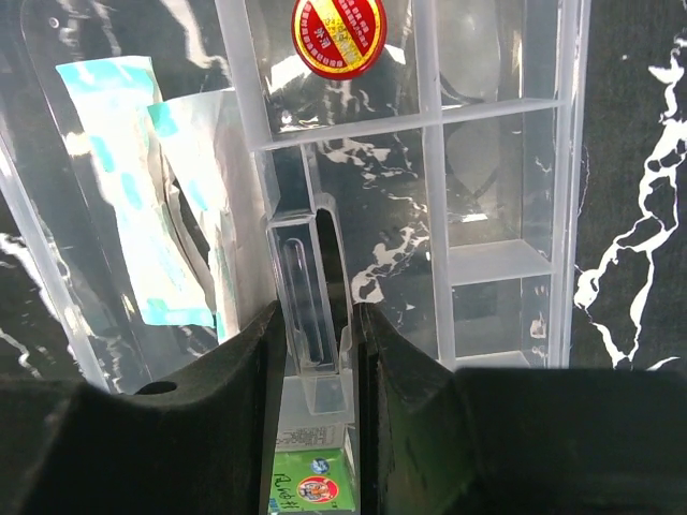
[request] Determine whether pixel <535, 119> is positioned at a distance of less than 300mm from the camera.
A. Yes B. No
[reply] A.
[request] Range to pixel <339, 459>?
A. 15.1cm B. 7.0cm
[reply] A.
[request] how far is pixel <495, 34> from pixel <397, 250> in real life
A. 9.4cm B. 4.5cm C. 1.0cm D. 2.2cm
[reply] A.
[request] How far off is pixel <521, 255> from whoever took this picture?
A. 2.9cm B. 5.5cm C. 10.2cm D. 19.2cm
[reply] D.
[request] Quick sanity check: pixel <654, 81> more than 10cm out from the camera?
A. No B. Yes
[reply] B.
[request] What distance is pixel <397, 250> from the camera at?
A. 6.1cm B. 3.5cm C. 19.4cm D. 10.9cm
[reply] C.
